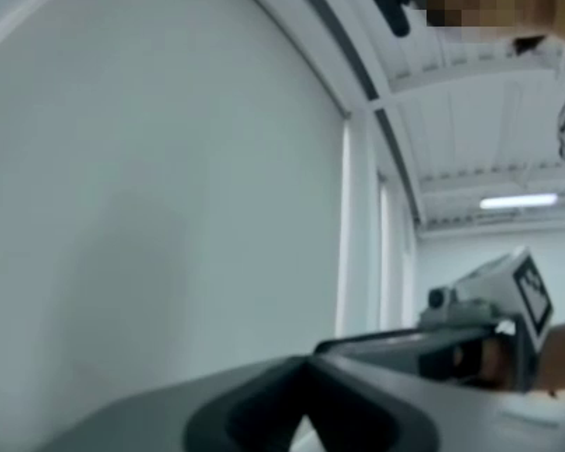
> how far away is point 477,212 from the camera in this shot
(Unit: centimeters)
285.2 centimeters
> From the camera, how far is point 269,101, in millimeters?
829 millimeters
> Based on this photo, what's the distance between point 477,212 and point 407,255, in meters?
1.906 meters
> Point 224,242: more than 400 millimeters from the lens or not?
yes
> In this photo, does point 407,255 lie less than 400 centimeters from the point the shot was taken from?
yes
